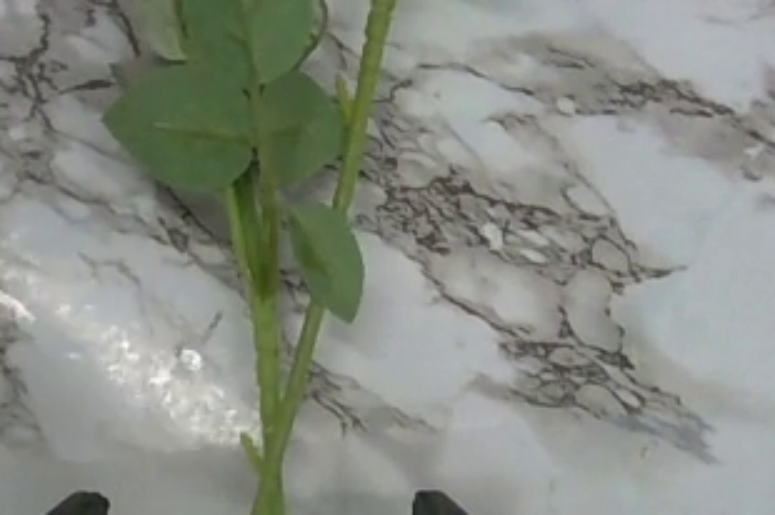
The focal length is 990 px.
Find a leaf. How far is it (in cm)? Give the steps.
Location: (181, 118)
Edges: (141, 77), (238, 174)
Size in pixels = sqrt((238 - 141)^2 + (174 - 77)^2) = 137 px
Real size: about 3.6 cm
Distance = focal length * real size / size in pixels = 990 * 3.6 / 137 = 26.0 cm
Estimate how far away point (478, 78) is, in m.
0.299
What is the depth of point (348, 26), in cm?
30.0
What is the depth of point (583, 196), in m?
0.296
